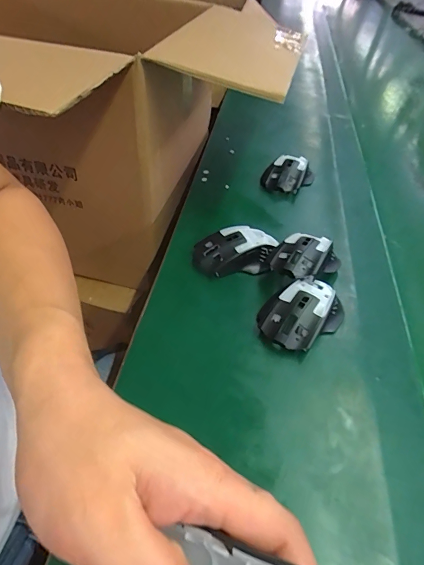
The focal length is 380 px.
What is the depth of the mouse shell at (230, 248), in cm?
49.4
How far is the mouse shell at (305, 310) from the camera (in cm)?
42.0
